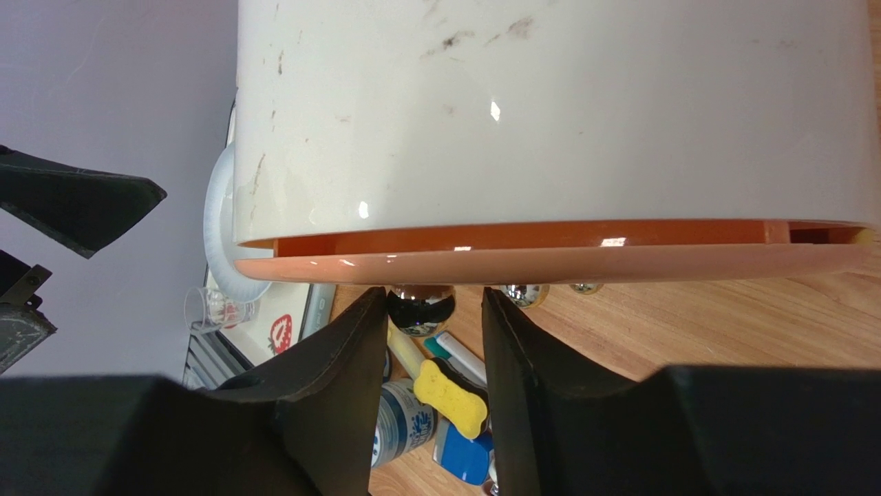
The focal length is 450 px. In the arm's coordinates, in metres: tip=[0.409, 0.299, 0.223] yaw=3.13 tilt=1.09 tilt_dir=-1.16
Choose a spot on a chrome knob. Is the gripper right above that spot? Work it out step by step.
Chrome knob: at (418, 307)
Going straight down, the gripper lands at: (433, 297)
Offset right in the picture ≈ 0.005 m, ignoring height (the point only appears left of the landing spot because of the viewpoint)
Offset up in the picture ≈ -0.002 m
Picture right, in the arm's axes = (cos(yaw), sin(yaw)) = (cos(3.13), sin(3.13)) = (-1.000, 0.012)
Picture up, in the arm's axes = (-sin(yaw), cos(yaw)) = (-0.012, -1.000)
Move = offset right · picture right + offset up · picture up = 0.005 · (-1.000, 0.012) + (-0.002) · (-0.012, -1.000) = (-0.005, 0.002) m
Target = tip + move = (0.409, 0.299) + (-0.005, 0.002) = (0.404, 0.301) m
Length of the move = √((-0.005)² + 0.002²) = 0.005 m
Lined up (within 0.02 m)? 0.005 < 0.02, so yes
